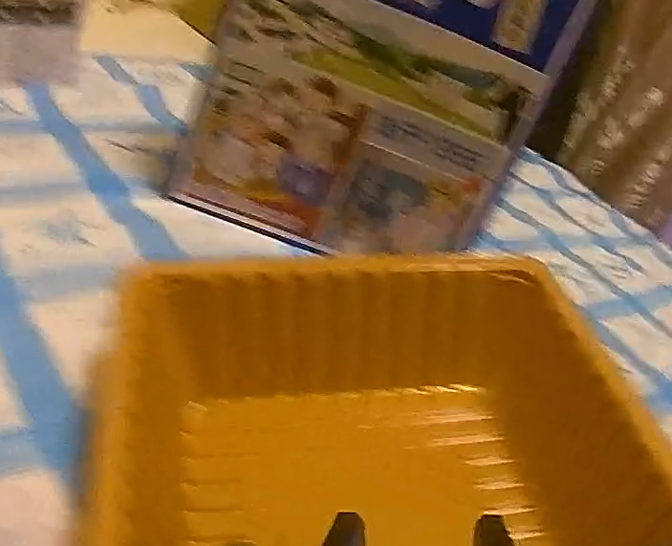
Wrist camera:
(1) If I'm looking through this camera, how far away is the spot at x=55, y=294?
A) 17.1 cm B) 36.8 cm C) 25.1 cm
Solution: B) 36.8 cm
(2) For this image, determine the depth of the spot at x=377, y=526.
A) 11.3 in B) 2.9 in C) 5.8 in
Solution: A) 11.3 in
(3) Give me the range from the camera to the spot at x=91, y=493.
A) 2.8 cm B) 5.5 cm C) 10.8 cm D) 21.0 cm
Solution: D) 21.0 cm
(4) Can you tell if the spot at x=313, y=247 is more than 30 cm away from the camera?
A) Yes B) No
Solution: A) Yes
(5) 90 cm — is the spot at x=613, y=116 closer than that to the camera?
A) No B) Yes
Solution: A) No
